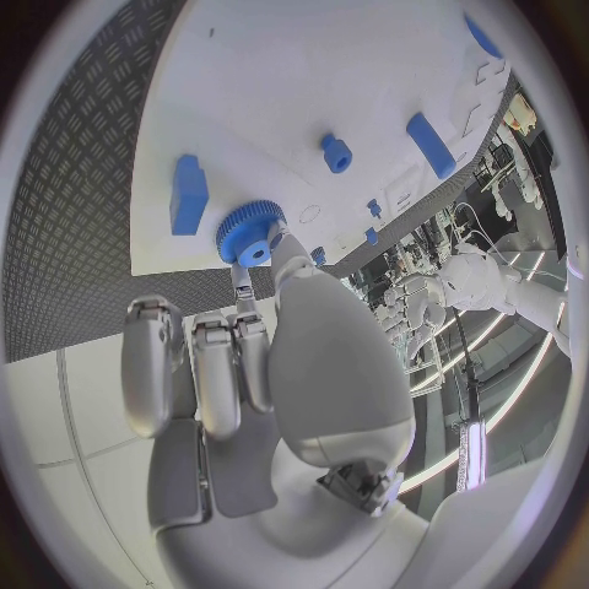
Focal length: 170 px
From this vantage point, how far off is the gear seen at [252, 232]?
=> around 116 mm
How do pixel [276, 131] and pixel [362, 144] compare, which is closer to the camera?
=> pixel [276, 131]
please estimate depth for the peg seen at [334, 153]
=> around 69 mm
Depth reading at the blue block seen at [188, 193]?
=> around 53 mm
